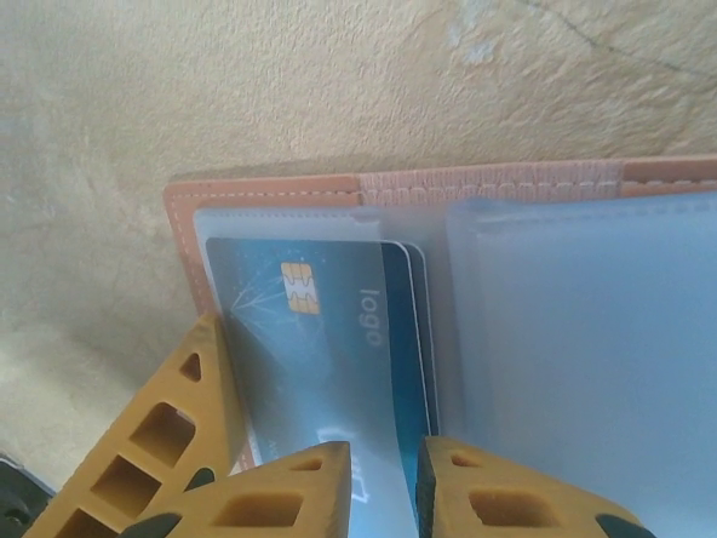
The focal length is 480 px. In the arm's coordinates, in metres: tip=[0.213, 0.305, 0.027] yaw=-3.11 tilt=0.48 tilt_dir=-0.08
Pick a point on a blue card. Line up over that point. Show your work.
Blue card: pixel (328, 352)
Where the gripper would land: (404, 437)
Offset right in the picture ≈ -0.018 m
Offset up in the picture ≈ 0.016 m
Picture right, in the arm's axes = (cos(yaw), sin(yaw)) = (cos(-3.11), sin(-3.11)) = (-1.000, -0.032)
Picture up, in the arm's axes = (-sin(yaw), cos(yaw)) = (0.032, -1.000)
Move = offset right × picture right + offset up × picture up = -0.018 × (-1.000, -0.032) + 0.016 × (0.032, -1.000) = (0.019, -0.015) m
Target = tip + move = (0.213, 0.305) + (0.019, -0.015) = (0.232, 0.290) m
Length of the move = √(0.019² + (-0.015)²) = 0.024 m
Lined up already (within 0.02 m)? 0.024 ≥ 0.02, so no
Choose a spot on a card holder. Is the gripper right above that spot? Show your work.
Card holder: pixel (485, 182)
Where the gripper would land: (404, 437)
Offset right in the picture ≈ 0.012 m
Offset up in the picture ≈ 0.053 m
Picture right, in the arm's axes = (cos(yaw), sin(yaw)) = (cos(-3.11), sin(-3.11)) = (-1.000, -0.032)
Picture up, in the arm's axes = (-sin(yaw), cos(yaw)) = (0.032, -1.000)
Move = offset right × picture right + offset up × picture up = 0.012 × (-1.000, -0.032) + 0.053 × (0.032, -1.000) = (-0.010, -0.053) m
Target = tip + move = (0.213, 0.305) + (-0.010, -0.053) = (0.203, 0.252) m
Length of the move = √((-0.010)² + (-0.053)²) = 0.054 m
Lined up (within 0.02 m)? 0.054 ≥ 0.02, so no
